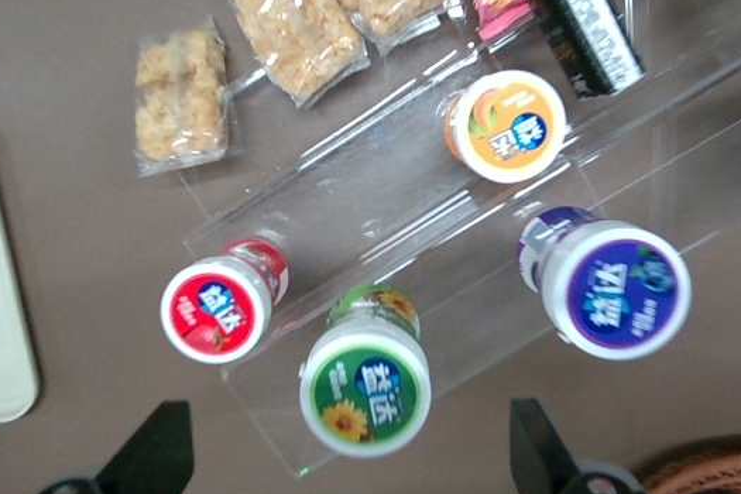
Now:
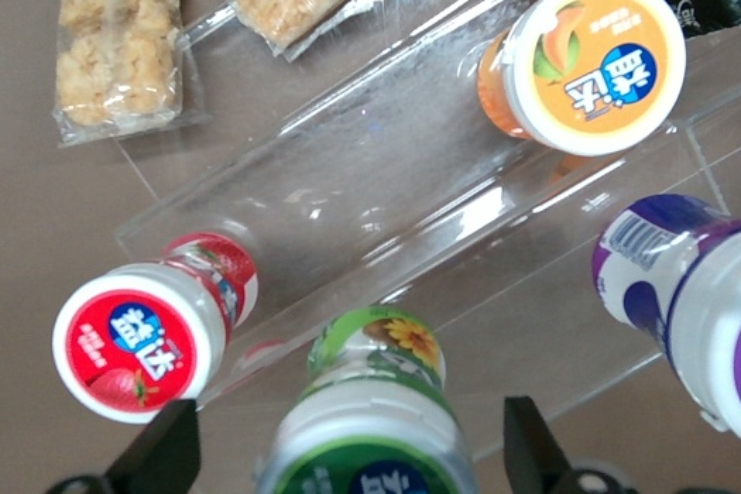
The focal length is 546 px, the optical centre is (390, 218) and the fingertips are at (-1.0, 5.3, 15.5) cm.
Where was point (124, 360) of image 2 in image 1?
[208, 320]
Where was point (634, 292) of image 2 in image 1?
[535, 269]
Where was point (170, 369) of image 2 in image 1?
[237, 325]
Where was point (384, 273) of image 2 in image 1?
[379, 265]
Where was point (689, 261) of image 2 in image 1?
[553, 244]
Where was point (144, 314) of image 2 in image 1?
[221, 288]
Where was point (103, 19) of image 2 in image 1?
[170, 81]
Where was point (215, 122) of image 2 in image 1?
[250, 154]
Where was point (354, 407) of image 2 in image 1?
[358, 330]
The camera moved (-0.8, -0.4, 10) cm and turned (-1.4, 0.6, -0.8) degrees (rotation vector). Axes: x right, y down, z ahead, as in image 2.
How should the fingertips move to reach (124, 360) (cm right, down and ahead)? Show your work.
Match in image 1: (208, 320)
Lens distortion: small
Without the rotation = (208, 320) rotated by (1.4, -0.6, 0.8) degrees = (201, 304)
Parallax in x = 201 − 124 = 77 px
Pixels from centre = 201 − 390 = -189 px
Depth = (focal length × move right − pixels from centre × move ahead) / parallax = (546 × (-0.8) − (-189) × 10) / 77 = (-436.8 − (-1890)) / 77 = 1453.2 / 77 = 18.9 cm
Right of the camera = (x − centre x) × depth / focal length = (124 − 390) × 18.9 / 546 = -9.2 cm
Down from the camera = (y − centre y) × depth / focal length = (360 − 218) × 18.9 / 546 = 4.9 cm
From the fingertips = (right, down, depth) − fingertips = (-9.2, 4.9, 18.9) − (-1.0, 5.3, 15.5) = (-8.2, -0.4, 3.4) cm
Between the fingers? no
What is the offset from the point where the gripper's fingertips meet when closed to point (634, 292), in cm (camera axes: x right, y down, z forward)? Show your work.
Match in image 1: (535, 269)
Lens distortion: small
Without the rotation = (535, 269) rotated by (1.4, -0.6, 0.8) degrees = (528, 257)
Parallax in x = 528 − 634 = -106 px
Pixels from centre = 528 − 390 = 138 px
Depth = (focal length × move right − pixels from centre × move ahead) / parallax = (546 × (-0.8) − 138 × 10) / (-106) = (-436.8 − 1380) / (-106) = -1816.8 / (-106) = 17.1 cm
Right of the camera = (x − centre x) × depth / focal length = (634 − 390) × 17.1 / 546 = 7.6 cm
Down from the camera = (y − centre y) × depth / focal length = (292 − 218) × 17.1 / 546 = 2.3 cm
From the fingertips = (right, down, depth) − fingertips = (7.6, 2.3, 17.1) − (-1.0, 5.3, 15.5) = (8.6, -3.0, 1.6) cm
Between the fingers? no
